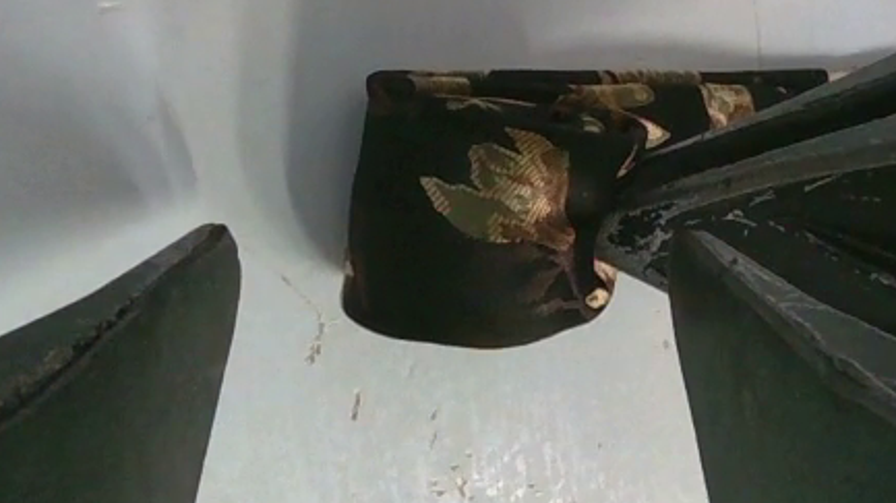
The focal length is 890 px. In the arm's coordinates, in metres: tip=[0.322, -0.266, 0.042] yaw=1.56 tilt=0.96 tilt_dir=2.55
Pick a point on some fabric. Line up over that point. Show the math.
Fabric: at (505, 152)
Where the gripper would land: (426, 242)
Gap right in the picture: about 0.013 m
Gap up in the picture: about 0.015 m
Picture right, in the arm's axes = (cos(yaw), sin(yaw)) = (cos(1.56), sin(1.56)) = (0.011, 1.000)
Picture up, in the arm's axes = (-sin(yaw), cos(yaw)) = (-1.000, 0.011)
Move = gap right * picture right + gap up * picture up = 0.013 * (0.011, 1.000) + 0.015 * (-1.000, 0.011) = (-0.015, 0.013) m
Target = tip + move = (0.322, -0.266) + (-0.015, 0.013) = (0.307, -0.253) m
Distance to move = sqrt((-0.015)^2 + 0.013^2) = 0.01985 m
Lined up to begin with (within 0.02 m)? 0.01985 < 0.02, so yes
